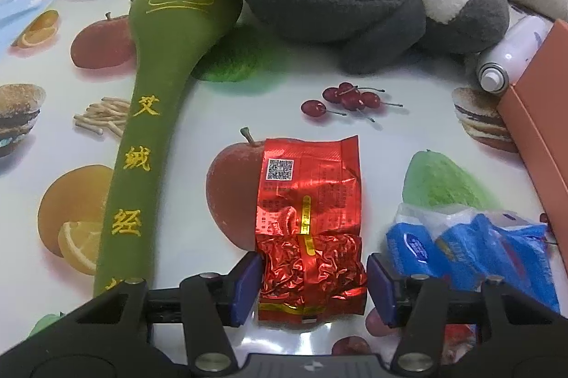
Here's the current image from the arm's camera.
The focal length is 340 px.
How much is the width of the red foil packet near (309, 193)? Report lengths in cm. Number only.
5.2
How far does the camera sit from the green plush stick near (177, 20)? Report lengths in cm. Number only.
22.5
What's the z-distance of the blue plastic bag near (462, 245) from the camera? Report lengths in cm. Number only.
15.7
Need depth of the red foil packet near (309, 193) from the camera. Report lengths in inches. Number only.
7.0
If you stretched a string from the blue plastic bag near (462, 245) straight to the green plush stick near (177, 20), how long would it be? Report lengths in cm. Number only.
24.4
